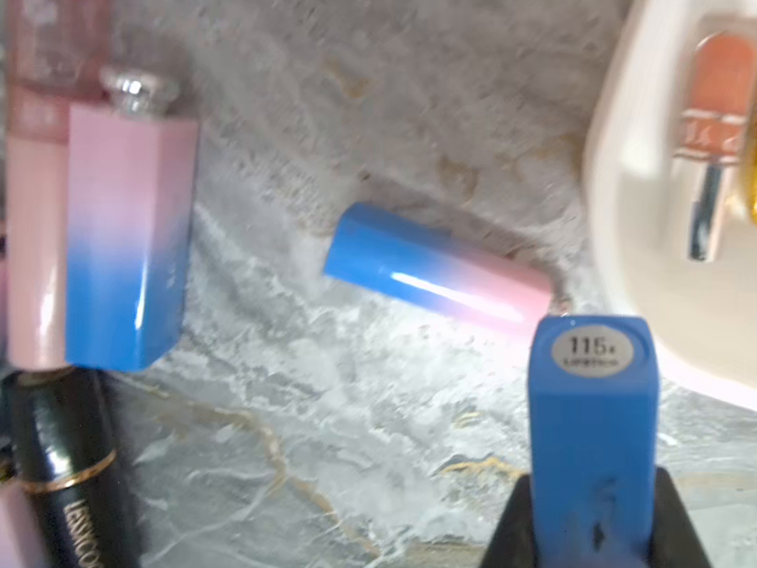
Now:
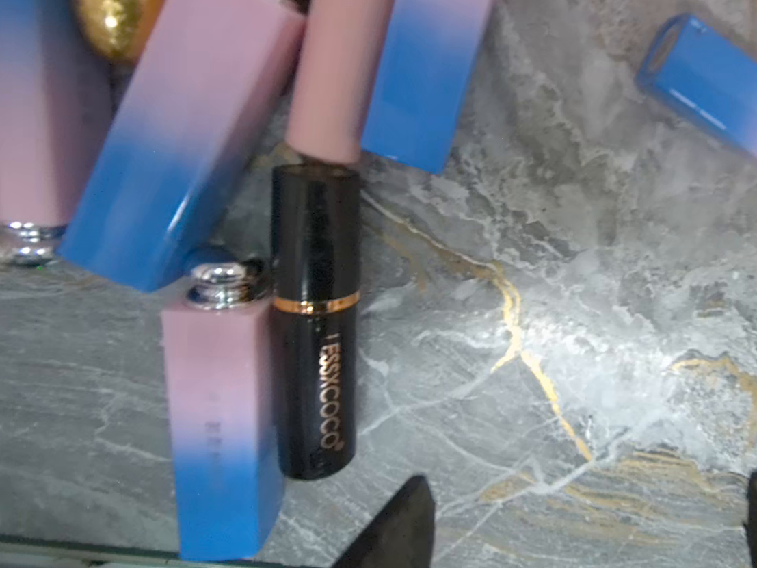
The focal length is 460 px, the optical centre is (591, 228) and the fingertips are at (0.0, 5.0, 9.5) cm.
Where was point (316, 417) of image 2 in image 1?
[77, 566]
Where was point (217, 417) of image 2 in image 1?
out of view
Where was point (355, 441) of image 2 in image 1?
out of view
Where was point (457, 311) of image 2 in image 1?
[220, 452]
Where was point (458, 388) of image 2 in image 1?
[237, 512]
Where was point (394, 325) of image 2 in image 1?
[165, 470]
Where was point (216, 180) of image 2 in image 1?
out of view
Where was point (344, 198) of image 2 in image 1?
[69, 395]
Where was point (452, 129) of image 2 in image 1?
[156, 328]
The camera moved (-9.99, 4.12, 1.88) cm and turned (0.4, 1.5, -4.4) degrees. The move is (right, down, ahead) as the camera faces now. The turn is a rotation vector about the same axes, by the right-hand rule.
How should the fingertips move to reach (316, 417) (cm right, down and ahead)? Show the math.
Same point in image 1: (77, 566)
Lens distortion: small
With the camera's turn undone = (77, 566) rotated by (-0.4, -1.5, 4.4) degrees = (21, 539)
Parallax in x = 21 - 316 = -295 px
Pixels from centre = 21 - 591 = -570 px
Depth = (focal length * move right - pixels from centre * move ahead) / parallax = (460 * (-9.99) - (-570) * 1.88) / (-295) = (-4595.4 - (-1071.6)) / (-295) = -3523.8 / (-295) = 11.9 cm
Right of the camera ≈ -7.1 cm
Down from the camera ≈ 4.6 cm
From the fingertips = (right, down, depth) - fingertips = (-7.1, 4.6, 11.9) - (0.0, 5.0, 9.5) = (-7.1, -0.4, 2.4) cm
Between the fingers? no
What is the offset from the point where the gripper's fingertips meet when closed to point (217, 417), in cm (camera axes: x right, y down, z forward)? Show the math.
Same point in image 1: out of view, so can't triangulate
Depth ≈ 11.3 cm
Right of the camera ≈ -9.2 cm
Down from the camera ≈ 4.3 cm
From the fingertips = (right, down, depth) - fingertips = (-9.2, 4.3, 11.3) - (0.0, 5.0, 9.5) = (-9.2, -0.7, 1.8) cm
Between the fingers? no
